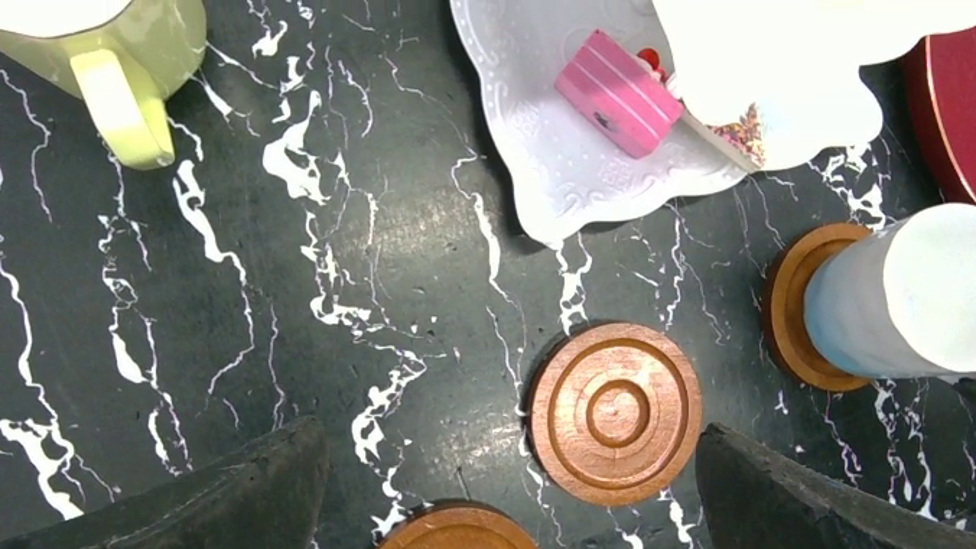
Query: Is the brown coaster near (617,412) on the gripper's right or left side? Tell me briefly.
Result: Right for the brown coaster near (617,412).
Query: Left or right of the claw is the white mug near (923,304)? Tell me briefly.
Result: Going by the photo, right.
Query: If the end effector travels 2.8 inches straight along where it's pointed, does it stop short of the brown coaster near (617,412)? (Y/N)
Result: Y
